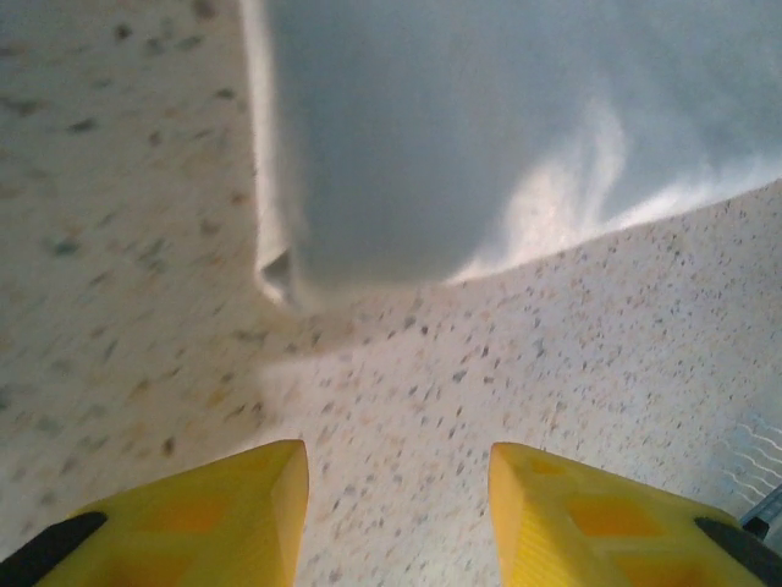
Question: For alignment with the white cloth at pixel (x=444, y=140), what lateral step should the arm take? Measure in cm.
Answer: I'd say 0.9 cm to the right.

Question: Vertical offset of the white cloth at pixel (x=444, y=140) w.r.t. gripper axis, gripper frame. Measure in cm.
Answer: Jog 5.6 cm up.

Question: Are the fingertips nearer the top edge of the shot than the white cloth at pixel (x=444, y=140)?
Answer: No.

